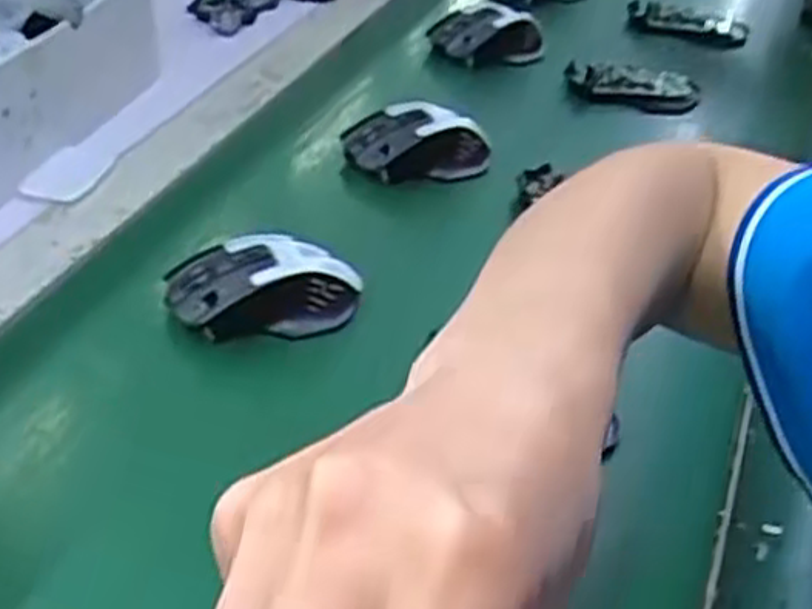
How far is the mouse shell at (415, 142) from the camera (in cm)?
75.1
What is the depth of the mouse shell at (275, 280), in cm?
61.0
